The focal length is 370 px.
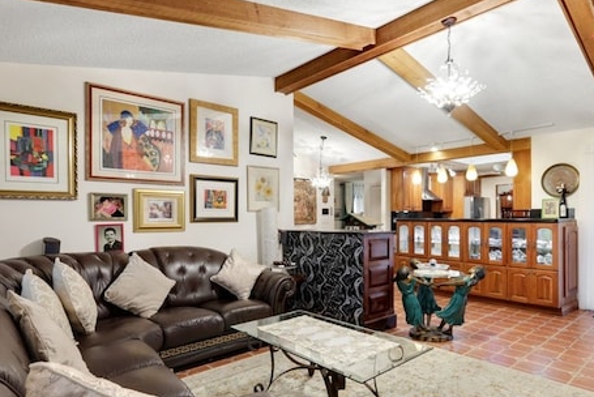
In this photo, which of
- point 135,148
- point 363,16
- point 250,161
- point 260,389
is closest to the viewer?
point 260,389

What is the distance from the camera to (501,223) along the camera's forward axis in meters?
5.19

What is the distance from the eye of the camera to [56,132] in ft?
12.1

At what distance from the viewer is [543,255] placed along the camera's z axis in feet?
15.5

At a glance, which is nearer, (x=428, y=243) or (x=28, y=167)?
(x=28, y=167)

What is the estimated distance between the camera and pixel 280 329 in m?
2.62

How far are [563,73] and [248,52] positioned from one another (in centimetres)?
347

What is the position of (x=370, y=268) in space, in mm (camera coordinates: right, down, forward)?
(830, 788, 4036)

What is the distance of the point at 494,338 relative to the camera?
12.1ft

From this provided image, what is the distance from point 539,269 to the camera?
15.4ft

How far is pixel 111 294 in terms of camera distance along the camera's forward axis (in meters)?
3.23

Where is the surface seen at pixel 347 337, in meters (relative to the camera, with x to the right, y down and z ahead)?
(0.35, 0.94, 2.41)

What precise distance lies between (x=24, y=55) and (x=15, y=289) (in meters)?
1.98

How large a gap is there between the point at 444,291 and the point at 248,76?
451 cm

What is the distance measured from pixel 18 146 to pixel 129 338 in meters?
2.06

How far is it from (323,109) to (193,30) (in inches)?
123

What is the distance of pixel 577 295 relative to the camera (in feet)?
15.9

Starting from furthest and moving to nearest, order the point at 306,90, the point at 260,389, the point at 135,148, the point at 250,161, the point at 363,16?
1. the point at 306,90
2. the point at 250,161
3. the point at 135,148
4. the point at 363,16
5. the point at 260,389

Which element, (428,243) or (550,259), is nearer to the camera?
(550,259)

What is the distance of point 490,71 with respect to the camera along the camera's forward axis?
428cm

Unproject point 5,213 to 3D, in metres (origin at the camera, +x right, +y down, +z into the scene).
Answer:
(-2.48, 0.15, 3.45)

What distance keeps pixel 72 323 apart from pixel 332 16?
10.6 feet
